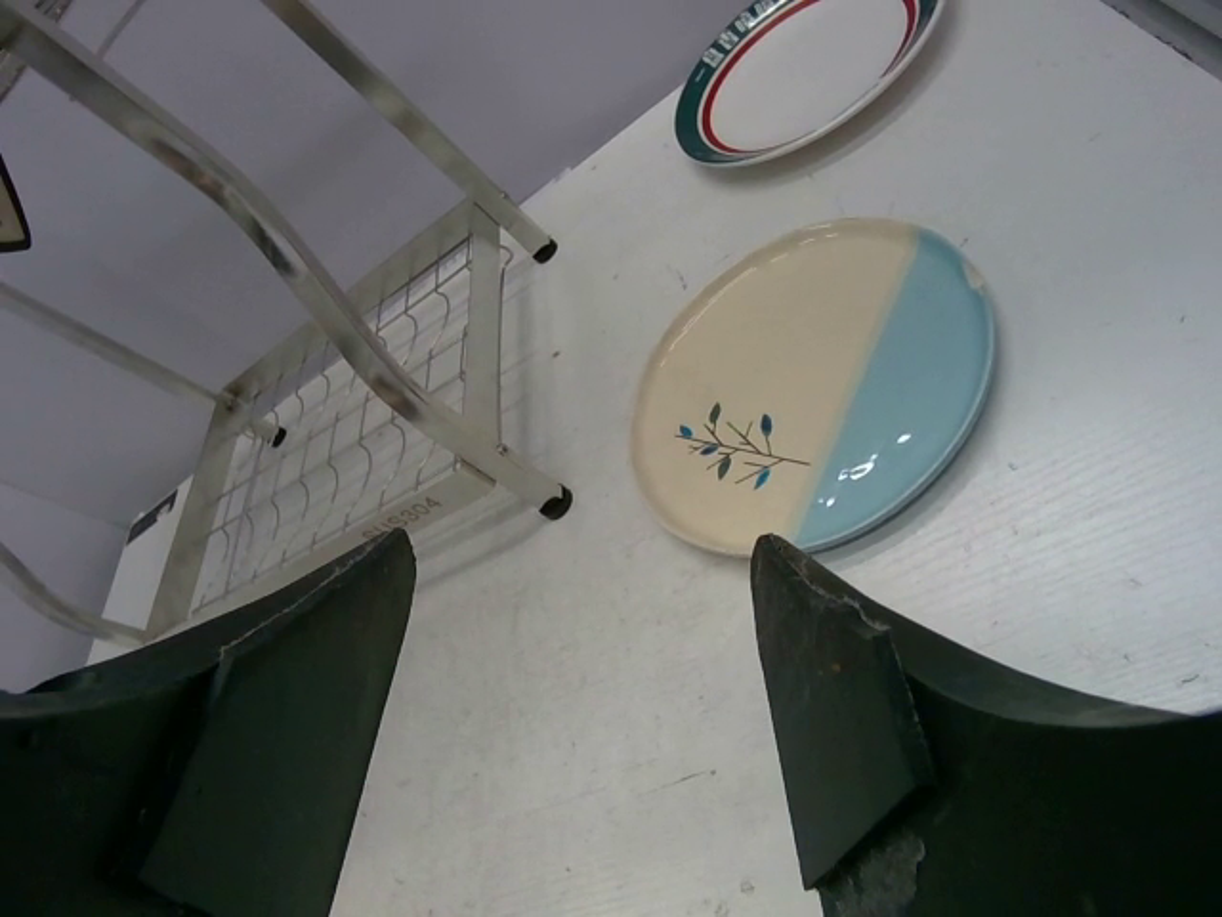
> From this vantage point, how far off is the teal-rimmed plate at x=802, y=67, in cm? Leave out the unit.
52.6
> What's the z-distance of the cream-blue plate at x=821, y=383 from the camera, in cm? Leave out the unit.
39.0
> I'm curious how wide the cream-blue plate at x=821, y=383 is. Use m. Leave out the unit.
0.202
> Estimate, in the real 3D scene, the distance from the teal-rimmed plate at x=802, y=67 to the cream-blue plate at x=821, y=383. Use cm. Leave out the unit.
27.7
